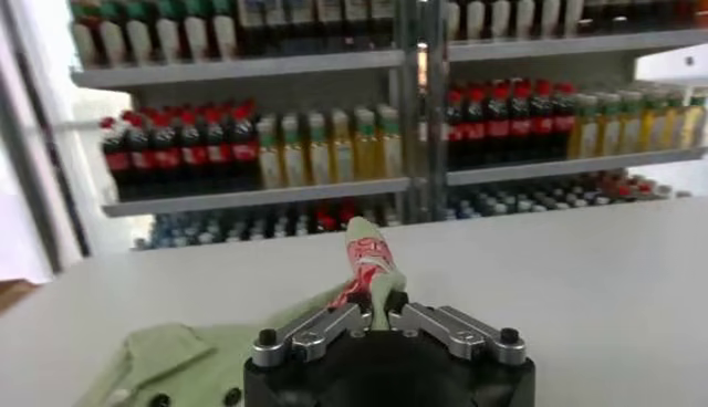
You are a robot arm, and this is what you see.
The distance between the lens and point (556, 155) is 1.160 metres.
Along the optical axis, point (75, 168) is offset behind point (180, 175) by 0.560 metres.
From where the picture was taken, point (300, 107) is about 1.309 metres away.
